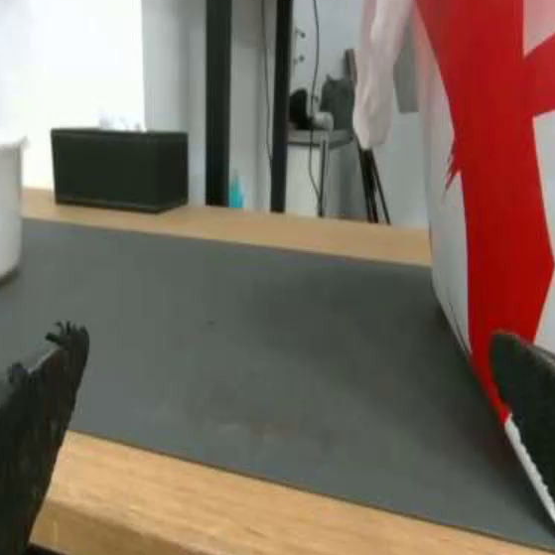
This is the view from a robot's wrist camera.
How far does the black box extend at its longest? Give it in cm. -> around 22.8 centimeters
